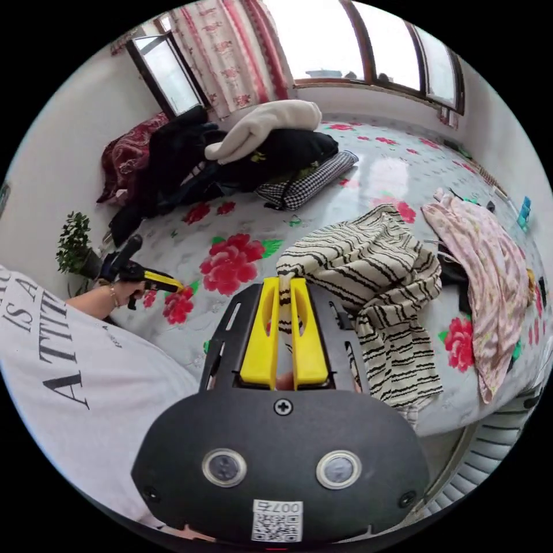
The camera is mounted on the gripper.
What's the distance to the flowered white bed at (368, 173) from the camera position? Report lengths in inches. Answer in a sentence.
Relative to the camera, the flowered white bed at (368, 173) sits at a depth of 26.8 inches.
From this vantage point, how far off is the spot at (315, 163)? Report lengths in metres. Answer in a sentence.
The depth of the spot at (315, 163) is 0.578 metres.
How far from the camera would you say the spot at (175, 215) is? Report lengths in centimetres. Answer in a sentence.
The spot at (175, 215) lies at roughly 90.3 centimetres from the camera.
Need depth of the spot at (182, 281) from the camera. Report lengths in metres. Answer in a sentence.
The spot at (182, 281) has a depth from the camera of 0.607 metres.
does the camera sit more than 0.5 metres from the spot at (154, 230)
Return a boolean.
True
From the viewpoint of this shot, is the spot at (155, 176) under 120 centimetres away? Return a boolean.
True
